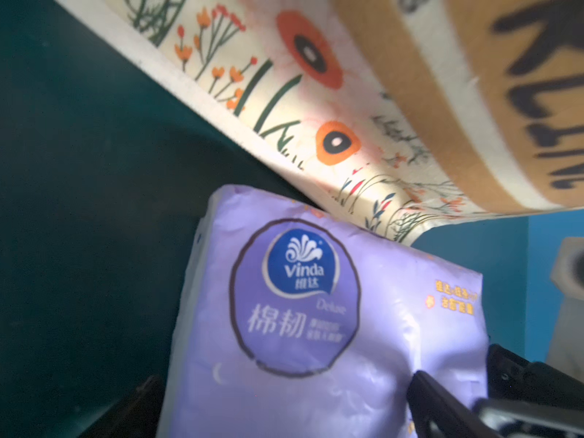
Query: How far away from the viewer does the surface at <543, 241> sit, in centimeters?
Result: 48.3 cm
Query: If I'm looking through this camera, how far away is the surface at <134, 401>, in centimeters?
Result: 7.3 cm
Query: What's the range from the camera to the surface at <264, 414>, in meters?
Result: 0.070 m
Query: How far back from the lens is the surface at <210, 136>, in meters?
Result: 0.119 m
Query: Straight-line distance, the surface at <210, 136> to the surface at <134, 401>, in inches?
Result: 4.0 in
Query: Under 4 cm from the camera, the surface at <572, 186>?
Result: no
